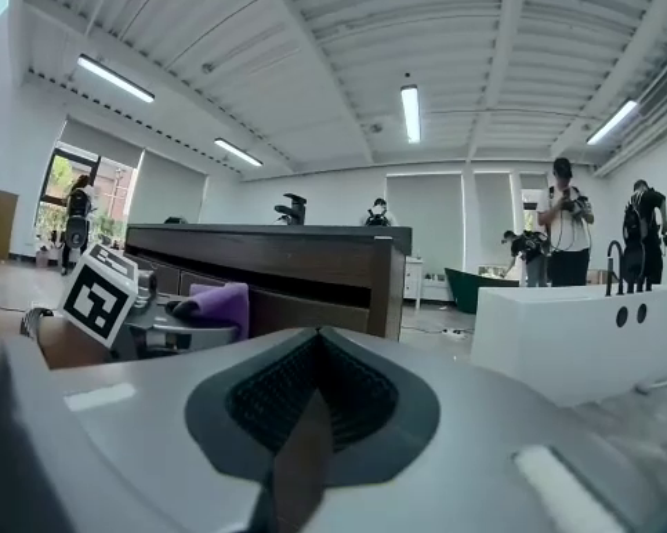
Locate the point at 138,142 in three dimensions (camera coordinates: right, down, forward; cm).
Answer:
(-380.9, -222.3, 264.1)

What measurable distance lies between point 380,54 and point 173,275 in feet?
8.731

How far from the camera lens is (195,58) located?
1.401m

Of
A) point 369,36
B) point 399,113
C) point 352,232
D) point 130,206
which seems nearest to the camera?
point 352,232

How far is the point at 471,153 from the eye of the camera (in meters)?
3.100

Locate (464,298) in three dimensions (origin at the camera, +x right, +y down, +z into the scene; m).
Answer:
(2.033, 0.563, 3.068)

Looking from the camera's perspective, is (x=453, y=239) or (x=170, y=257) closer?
(x=170, y=257)

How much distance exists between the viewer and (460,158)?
3.310m

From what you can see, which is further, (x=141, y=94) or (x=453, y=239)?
(x=453, y=239)

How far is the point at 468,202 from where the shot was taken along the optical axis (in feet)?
11.726

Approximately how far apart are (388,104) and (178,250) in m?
3.168

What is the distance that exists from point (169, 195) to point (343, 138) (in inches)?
156.68

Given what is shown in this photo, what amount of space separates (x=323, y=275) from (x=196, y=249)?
0.246 meters

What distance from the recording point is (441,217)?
148.59 inches

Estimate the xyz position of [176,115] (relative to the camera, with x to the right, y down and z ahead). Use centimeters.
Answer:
(-274.1, -250.1, 245.0)

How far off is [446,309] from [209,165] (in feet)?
19.449

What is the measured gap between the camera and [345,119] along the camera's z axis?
8.305 feet

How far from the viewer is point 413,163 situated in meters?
3.811

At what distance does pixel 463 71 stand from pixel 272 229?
296.4cm

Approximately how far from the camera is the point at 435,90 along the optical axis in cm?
196.0

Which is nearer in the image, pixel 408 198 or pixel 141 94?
pixel 141 94

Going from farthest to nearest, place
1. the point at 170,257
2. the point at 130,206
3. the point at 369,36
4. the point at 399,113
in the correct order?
the point at 130,206
the point at 399,113
the point at 369,36
the point at 170,257

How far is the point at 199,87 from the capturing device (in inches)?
74.80
